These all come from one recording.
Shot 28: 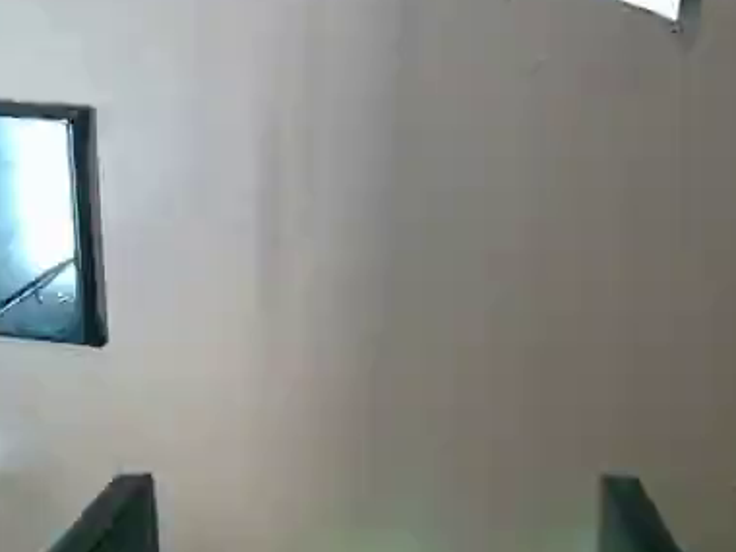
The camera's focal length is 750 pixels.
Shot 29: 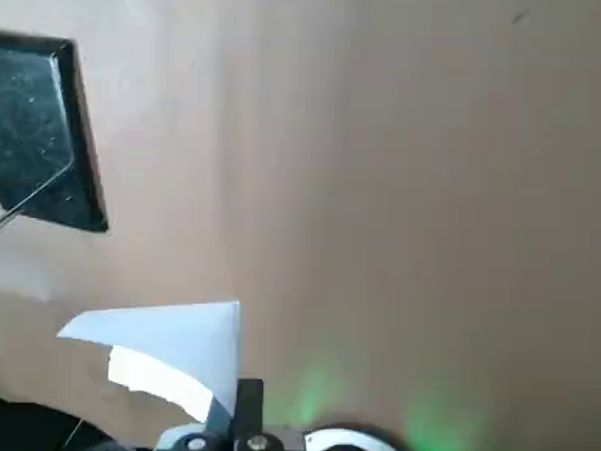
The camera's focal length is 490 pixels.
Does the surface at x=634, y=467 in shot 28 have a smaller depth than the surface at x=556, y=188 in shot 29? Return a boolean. False
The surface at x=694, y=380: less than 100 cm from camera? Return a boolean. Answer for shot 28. True
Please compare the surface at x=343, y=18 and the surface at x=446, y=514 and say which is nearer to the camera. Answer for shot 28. The surface at x=343, y=18.
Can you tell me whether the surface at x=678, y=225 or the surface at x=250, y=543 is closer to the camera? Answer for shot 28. The surface at x=678, y=225.
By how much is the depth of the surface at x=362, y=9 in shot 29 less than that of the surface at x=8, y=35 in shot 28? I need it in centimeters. 24.6 cm.
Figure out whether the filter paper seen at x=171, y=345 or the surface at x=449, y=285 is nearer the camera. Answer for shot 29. The filter paper seen at x=171, y=345.
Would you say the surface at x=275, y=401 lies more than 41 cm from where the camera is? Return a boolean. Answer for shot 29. True
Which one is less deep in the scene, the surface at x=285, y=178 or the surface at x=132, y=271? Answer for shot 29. The surface at x=285, y=178.
